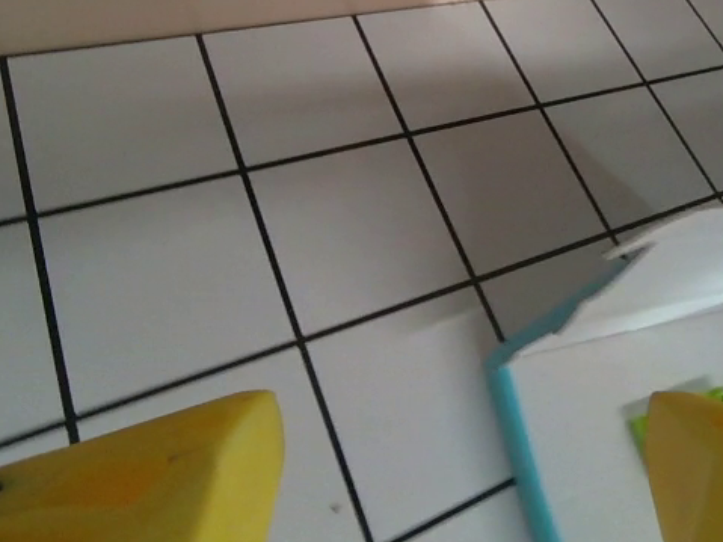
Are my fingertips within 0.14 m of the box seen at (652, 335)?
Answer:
No
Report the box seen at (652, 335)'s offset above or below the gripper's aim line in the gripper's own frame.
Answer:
Down: 0.154 m
